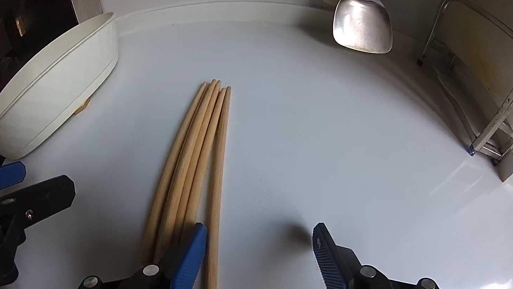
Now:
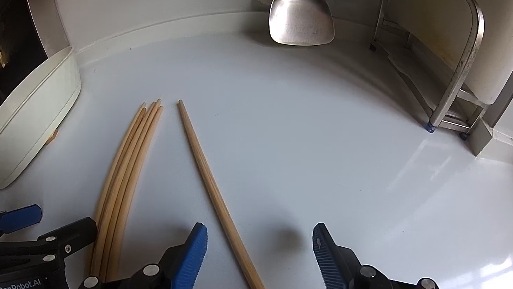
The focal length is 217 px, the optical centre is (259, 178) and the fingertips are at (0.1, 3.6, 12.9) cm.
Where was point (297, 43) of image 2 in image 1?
[358, 48]
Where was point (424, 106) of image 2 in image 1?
[468, 131]
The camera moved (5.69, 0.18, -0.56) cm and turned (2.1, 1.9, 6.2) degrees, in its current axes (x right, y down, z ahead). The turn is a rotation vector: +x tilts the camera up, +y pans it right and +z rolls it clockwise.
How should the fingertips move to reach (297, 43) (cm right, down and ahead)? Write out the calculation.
Same point in image 1: (358, 48)
Lens distortion: too large to triangulate
Depth: about 26.3 cm
Right of the camera: about 5.4 cm
Down from the camera: about -19.1 cm
Offset = (right, down, depth) - fingertips = (5.4, -19.1, 26.3) - (0.1, 3.6, 12.9) = (5.3, -22.7, 13.4) cm
Would closing now pinch that exact spot? no
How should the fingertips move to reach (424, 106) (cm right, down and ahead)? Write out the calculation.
Same point in image 1: (468, 131)
Lens distortion: too large to triangulate
Depth: about 18.3 cm
Right of the camera: about 18.8 cm
Down from the camera: about -8.1 cm
Offset = (right, down, depth) - fingertips = (18.8, -8.1, 18.3) - (0.1, 3.6, 12.9) = (18.7, -11.7, 5.4) cm
Would closing now pinch that exact spot? no
